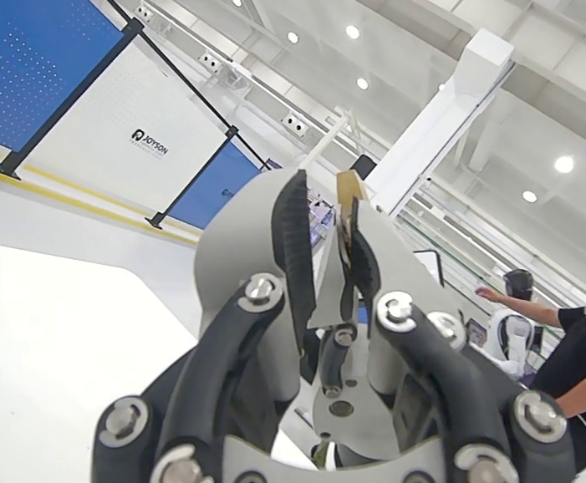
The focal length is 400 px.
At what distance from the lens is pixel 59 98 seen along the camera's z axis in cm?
231.5

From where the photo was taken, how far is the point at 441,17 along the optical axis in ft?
16.420

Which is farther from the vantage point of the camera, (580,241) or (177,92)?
(580,241)

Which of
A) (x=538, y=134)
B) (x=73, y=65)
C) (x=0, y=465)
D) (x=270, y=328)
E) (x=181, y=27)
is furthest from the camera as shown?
(x=181, y=27)

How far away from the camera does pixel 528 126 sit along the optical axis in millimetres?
5167

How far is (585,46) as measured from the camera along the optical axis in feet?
13.637

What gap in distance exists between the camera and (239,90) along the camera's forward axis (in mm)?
6999

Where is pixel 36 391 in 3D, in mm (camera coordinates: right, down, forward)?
(-235, 137, 398)

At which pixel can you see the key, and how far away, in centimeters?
[349, 188], 13.6 centimeters

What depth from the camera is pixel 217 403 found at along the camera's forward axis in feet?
0.275

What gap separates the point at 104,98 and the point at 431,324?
282.8 centimetres

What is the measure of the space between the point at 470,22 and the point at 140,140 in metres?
4.396

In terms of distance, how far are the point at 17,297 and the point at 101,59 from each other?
228.4cm

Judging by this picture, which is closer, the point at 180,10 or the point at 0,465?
the point at 0,465

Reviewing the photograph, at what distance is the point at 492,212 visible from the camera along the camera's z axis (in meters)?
6.576

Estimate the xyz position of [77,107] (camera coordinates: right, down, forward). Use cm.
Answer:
(-125.8, -78.5, 241.7)

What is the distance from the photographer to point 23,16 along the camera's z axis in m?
1.922

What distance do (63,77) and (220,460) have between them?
2.679 meters
